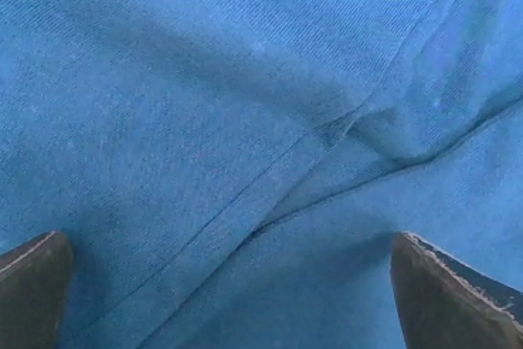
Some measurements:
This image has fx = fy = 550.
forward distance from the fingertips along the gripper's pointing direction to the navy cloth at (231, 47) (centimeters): 3.9
